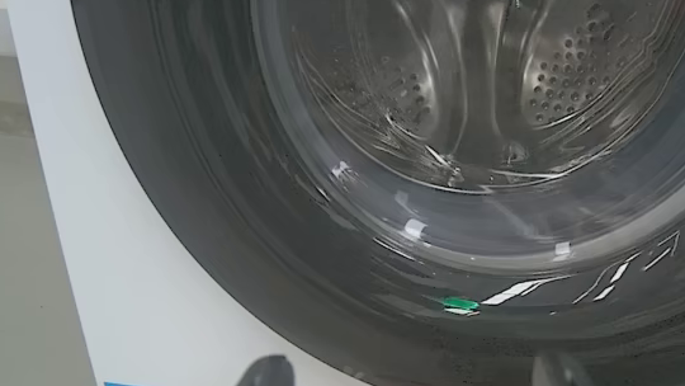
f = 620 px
<question>Quick sanity check: pixel (19, 304) more than 70 in out from the camera? Write 1 for yes and 0 for no.</question>
<answer>0</answer>
<question>For this image, is pixel (19, 372) less than 40 in away from the camera? Write 1 for yes and 0 for no.</question>
<answer>1</answer>
<question>Camera distance of pixel (613, 108)? Answer in inches. Number only.</question>
<answer>16</answer>
<question>Distance of pixel (631, 226) from camera < 10 in? Write 1 for yes and 0 for no.</question>
<answer>0</answer>
<question>quick q: pixel (176, 372) under 50 in from the cam? Write 1 for yes and 0 for no.</question>
<answer>1</answer>
<question>Estimate the camera's range to pixel (126, 365). Answer in inches. Number only.</question>
<answer>21</answer>
